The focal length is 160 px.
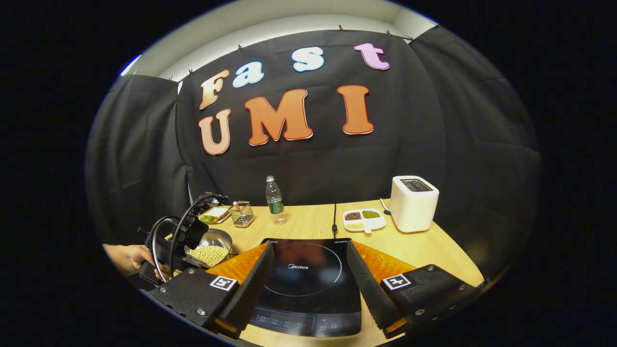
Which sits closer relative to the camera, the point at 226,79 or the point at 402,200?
the point at 402,200

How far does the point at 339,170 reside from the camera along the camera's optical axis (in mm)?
674

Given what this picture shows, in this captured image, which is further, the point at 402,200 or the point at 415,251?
the point at 402,200

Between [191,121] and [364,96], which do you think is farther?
[191,121]

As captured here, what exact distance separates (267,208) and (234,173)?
27.7cm

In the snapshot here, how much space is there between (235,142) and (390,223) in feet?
2.627

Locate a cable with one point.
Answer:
(334, 225)

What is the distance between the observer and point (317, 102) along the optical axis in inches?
23.16

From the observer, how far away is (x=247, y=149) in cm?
70.3

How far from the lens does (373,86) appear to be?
1.725 feet

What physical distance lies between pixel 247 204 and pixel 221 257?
32.1cm

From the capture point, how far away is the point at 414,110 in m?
0.524

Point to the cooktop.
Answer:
[308,284]

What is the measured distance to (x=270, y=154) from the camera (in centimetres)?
69.6

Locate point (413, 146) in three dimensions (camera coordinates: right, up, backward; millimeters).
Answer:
(475, 159, -578)

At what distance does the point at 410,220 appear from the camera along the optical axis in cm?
37.8

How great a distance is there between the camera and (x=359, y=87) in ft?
1.766

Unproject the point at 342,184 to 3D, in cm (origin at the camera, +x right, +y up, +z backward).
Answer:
(14.8, -3.9, -69.7)

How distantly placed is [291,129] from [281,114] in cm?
9.1

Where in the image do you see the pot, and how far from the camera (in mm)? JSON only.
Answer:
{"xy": [212, 246], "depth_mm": 398}
